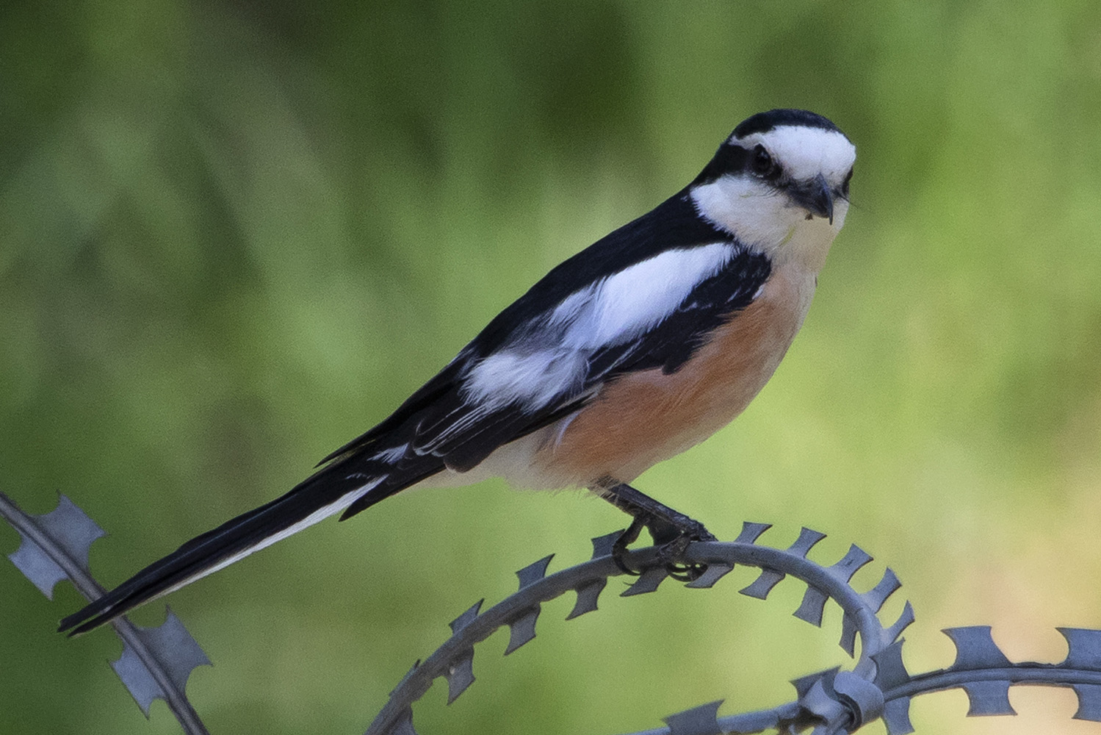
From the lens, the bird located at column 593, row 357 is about 0.323 m away.
